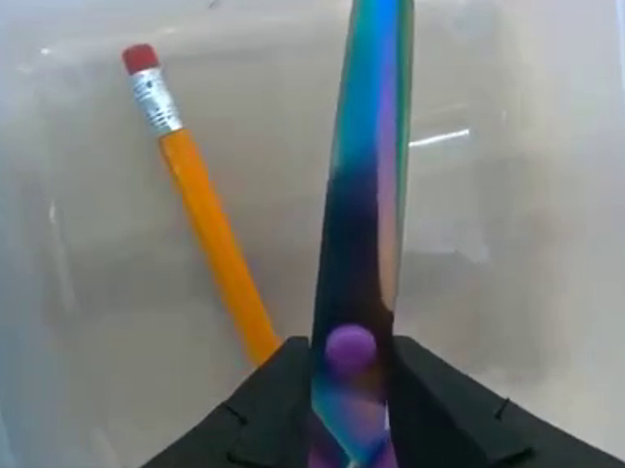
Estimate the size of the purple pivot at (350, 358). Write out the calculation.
True span ≈ 1.1 cm
Opposite edges: (350, 325), (350, 376)
Span in pixels = 376 − 325 = 51 px
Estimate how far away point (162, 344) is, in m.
0.129
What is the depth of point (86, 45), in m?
0.120
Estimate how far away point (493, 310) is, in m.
0.137
